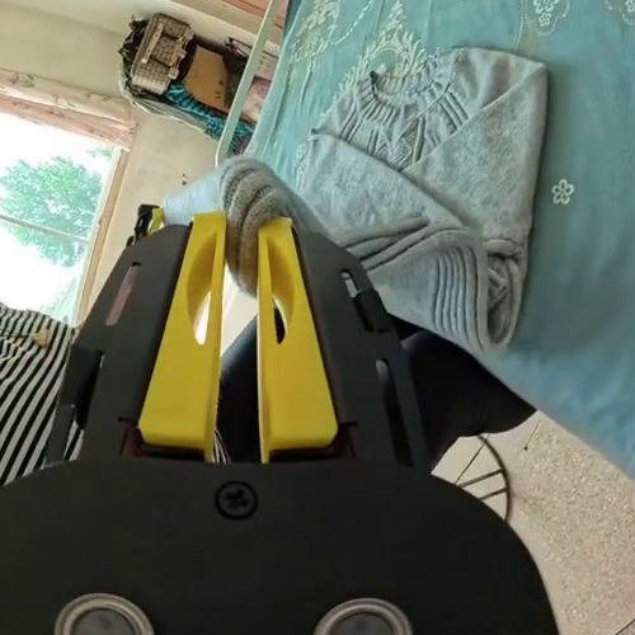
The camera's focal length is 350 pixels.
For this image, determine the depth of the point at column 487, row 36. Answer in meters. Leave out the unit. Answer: 0.30
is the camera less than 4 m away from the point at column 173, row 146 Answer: yes
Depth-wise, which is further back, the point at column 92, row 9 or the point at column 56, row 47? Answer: point at column 56, row 47
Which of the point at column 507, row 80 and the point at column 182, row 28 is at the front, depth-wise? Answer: point at column 507, row 80
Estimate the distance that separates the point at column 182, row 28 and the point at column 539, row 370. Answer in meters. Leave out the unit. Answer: 2.30
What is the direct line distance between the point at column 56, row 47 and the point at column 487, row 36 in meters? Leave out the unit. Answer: 2.98
